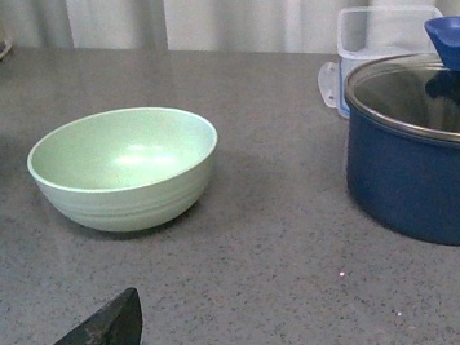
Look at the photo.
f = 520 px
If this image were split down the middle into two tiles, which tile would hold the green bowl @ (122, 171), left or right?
left
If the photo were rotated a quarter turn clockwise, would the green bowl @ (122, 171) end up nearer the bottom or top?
top
